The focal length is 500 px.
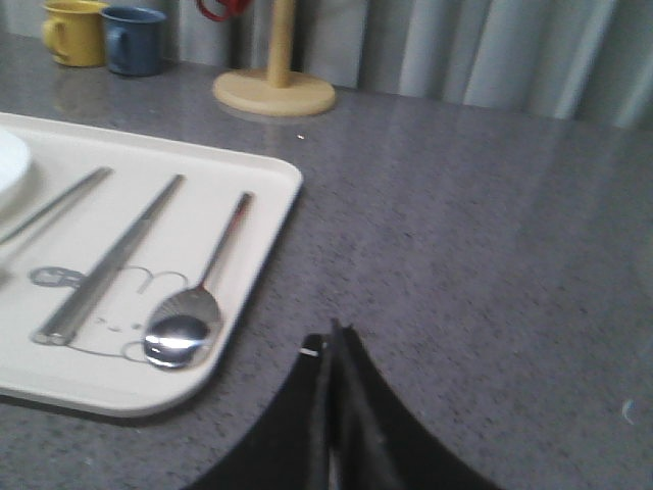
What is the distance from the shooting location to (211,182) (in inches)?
15.94

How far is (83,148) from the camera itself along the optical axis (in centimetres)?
43.0

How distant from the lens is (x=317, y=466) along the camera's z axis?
65 millimetres

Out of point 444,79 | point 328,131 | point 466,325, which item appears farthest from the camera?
point 444,79

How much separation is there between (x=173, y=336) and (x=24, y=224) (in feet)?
0.474

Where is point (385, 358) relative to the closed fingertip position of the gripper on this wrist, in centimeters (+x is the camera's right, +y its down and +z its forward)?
(3.0, 3.4, 15.0)

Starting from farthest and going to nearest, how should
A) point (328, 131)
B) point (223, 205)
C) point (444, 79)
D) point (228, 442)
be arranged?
point (444, 79), point (328, 131), point (223, 205), point (228, 442)

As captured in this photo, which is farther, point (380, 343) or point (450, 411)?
point (380, 343)

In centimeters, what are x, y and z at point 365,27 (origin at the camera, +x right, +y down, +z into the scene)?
(5.4, -26.5, 65.0)

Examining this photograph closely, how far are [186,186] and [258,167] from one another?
0.212 ft

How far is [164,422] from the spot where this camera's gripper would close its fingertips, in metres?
0.137

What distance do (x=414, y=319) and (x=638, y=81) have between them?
0.535 metres

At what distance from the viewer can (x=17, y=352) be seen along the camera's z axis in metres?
0.243

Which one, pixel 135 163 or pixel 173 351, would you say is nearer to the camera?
pixel 173 351

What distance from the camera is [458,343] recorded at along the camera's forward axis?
28.2 cm

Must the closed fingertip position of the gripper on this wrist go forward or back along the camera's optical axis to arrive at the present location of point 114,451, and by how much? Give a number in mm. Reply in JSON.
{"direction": "forward", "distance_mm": 91}

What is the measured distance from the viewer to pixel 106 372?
0.784 feet

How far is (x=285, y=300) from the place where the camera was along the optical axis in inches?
11.71

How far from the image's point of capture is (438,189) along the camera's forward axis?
444 millimetres

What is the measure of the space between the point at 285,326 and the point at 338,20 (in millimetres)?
485

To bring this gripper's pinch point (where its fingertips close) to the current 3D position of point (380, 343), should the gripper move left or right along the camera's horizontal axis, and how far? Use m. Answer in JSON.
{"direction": "right", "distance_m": 0.028}

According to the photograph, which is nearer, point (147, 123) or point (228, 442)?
point (228, 442)

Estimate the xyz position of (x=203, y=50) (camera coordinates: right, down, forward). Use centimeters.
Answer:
(-16.2, -24.6, 68.2)

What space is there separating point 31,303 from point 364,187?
0.262 meters

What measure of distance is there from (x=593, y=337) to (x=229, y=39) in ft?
1.917

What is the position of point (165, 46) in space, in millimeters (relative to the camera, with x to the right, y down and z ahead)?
(-216, -255, 692)

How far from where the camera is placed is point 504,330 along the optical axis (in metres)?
0.296
